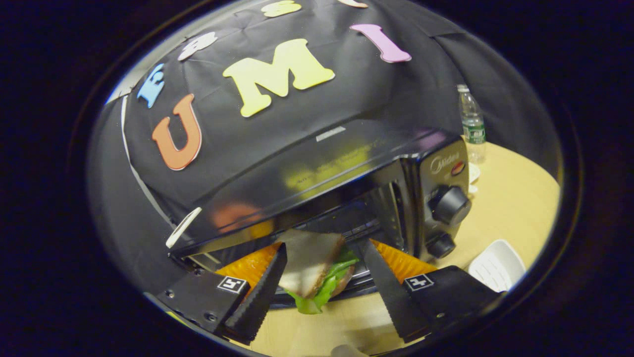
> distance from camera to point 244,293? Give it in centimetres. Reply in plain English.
It's about 6.4 cm away.
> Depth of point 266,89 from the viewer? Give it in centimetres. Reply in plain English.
42.9 cm or so.
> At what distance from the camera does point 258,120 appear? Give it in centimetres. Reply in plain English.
About 46.0 cm from the camera.
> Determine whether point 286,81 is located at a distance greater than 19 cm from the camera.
Yes
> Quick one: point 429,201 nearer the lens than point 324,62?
Yes
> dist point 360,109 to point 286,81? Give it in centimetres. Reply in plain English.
Looks like 27.3 cm.
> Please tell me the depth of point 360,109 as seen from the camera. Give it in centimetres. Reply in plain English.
Around 47.2 cm.
